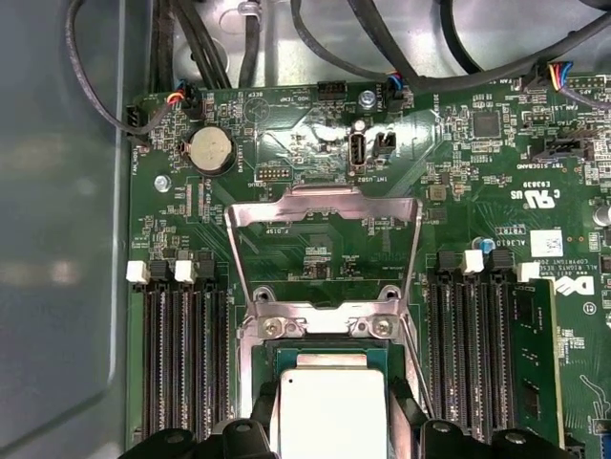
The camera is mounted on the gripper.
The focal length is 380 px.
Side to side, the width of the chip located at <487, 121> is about 0.011 m.
